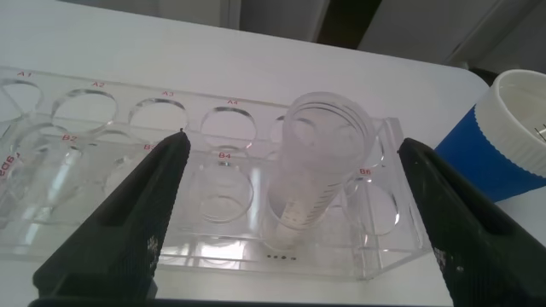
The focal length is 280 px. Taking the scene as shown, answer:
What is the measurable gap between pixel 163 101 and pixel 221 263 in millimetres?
101

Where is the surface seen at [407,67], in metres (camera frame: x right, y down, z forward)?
(0.158, -0.103, 0.318)

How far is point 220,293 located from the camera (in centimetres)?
16.2

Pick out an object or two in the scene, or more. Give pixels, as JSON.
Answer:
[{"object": "clear tube", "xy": [320, 170]}, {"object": "rack", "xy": [197, 188]}]

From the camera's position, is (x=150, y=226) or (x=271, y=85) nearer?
(x=150, y=226)

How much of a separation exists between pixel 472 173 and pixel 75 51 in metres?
0.332

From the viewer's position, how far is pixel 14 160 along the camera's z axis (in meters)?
0.123

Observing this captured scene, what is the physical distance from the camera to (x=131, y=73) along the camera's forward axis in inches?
9.35

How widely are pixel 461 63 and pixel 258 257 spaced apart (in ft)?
5.366

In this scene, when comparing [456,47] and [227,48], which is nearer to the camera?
[227,48]

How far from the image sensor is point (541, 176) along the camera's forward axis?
16.6 centimetres

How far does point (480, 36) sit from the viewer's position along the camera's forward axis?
1.205 meters

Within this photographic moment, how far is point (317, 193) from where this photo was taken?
10.9 cm

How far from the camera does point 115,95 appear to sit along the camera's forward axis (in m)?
0.143

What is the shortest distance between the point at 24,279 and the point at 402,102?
324 mm

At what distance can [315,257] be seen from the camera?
0.180m

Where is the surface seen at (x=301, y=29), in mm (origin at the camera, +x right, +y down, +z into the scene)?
(102, -424, 919)

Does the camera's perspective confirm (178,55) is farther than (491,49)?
No
